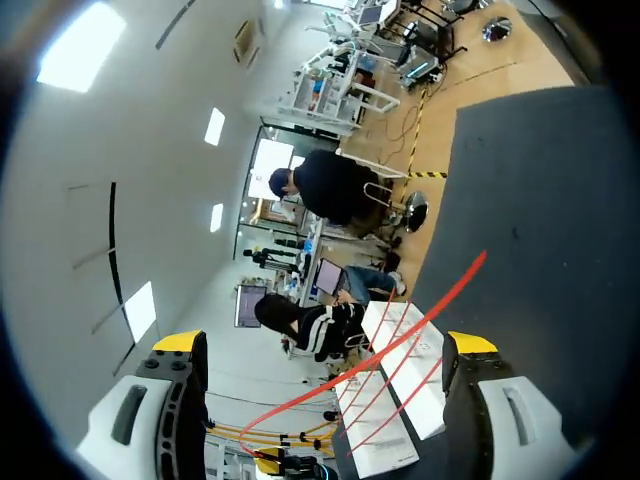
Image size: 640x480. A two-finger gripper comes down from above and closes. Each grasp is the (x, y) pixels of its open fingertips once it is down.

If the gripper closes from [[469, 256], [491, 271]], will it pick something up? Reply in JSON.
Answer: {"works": true}

